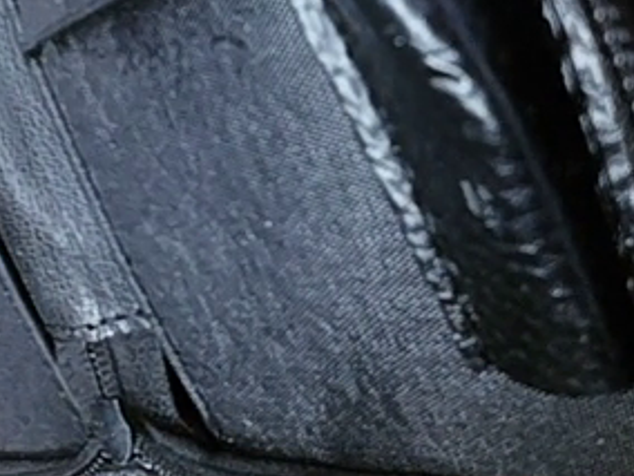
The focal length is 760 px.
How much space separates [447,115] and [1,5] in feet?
0.24

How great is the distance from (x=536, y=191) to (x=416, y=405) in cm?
4.2

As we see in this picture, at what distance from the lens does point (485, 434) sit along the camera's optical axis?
0.303ft

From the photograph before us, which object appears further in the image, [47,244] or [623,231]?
[47,244]

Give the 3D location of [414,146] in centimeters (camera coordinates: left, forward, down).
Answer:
(-0.9, 6.8, -0.8)

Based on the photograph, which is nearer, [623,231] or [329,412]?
[623,231]

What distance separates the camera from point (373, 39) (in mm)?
64

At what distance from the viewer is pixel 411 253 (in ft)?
0.28

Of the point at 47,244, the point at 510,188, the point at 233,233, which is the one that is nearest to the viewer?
the point at 510,188

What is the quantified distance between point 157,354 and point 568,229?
7.4 centimetres

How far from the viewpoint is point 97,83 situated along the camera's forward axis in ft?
0.32

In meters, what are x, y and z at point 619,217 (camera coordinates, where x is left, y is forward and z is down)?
(-0.027, 0.065, -0.001)

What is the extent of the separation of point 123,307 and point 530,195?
0.07 metres

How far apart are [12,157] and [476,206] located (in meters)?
0.08

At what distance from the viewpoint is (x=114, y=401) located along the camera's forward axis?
0.419 ft

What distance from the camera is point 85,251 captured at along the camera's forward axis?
0.381 ft

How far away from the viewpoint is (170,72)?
0.297 feet

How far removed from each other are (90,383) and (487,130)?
94 millimetres

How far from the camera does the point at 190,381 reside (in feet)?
0.39

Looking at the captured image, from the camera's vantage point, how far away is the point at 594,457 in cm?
8.5

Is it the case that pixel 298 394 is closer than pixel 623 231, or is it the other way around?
pixel 623 231

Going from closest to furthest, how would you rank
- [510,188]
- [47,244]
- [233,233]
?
[510,188] < [233,233] < [47,244]

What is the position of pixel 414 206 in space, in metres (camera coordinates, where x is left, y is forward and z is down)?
(-0.010, 0.074, -0.003)
